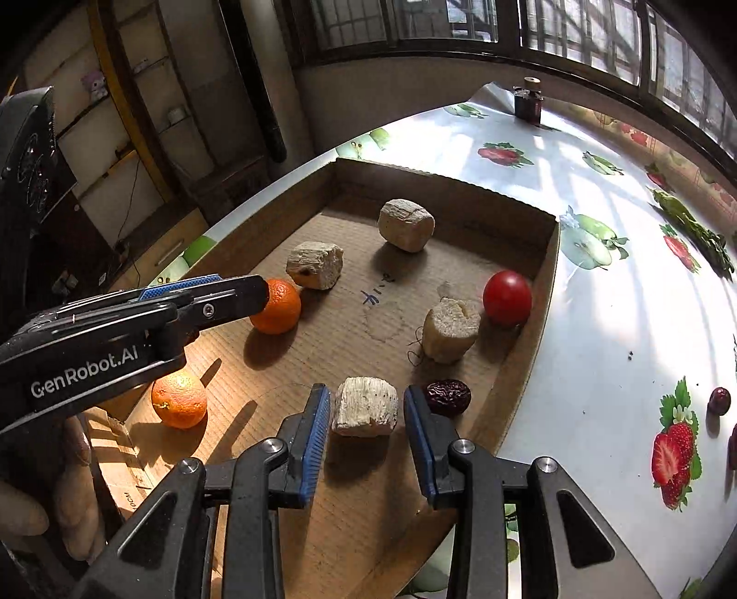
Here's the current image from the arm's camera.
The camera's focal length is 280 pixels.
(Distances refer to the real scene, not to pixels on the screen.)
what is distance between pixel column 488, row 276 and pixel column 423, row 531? 15.2 cm.
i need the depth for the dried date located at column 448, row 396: 11.9 cm.
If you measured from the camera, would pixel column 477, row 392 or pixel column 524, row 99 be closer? Pixel column 477, row 392.
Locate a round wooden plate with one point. Not in frame.
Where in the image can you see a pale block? column 365, row 406
